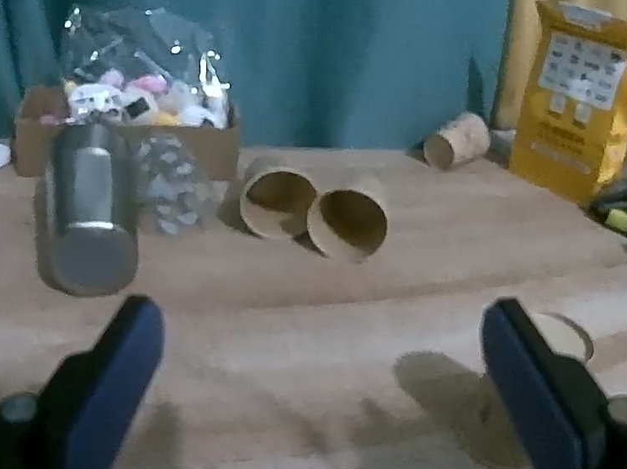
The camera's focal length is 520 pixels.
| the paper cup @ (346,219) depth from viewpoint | 509 mm. |
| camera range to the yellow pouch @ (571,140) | 640 mm. |
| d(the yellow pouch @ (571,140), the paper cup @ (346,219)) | 352 mm. |
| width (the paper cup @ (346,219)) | 76 mm. |
